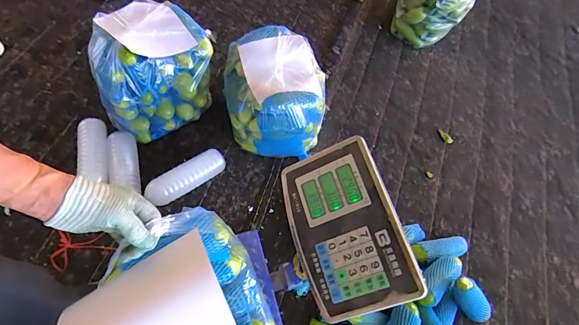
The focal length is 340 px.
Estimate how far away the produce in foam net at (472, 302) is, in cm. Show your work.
Endpoints: (457, 280), (487, 320)
Actual span ~ 14.3 cm
Span in pixels = sqrt((487 - 457)**2 + (320 - 280)**2) = 50 px
Depth = focal length * actual span / span in pixels = 340 * 14.3 / 50 = 97.2 cm
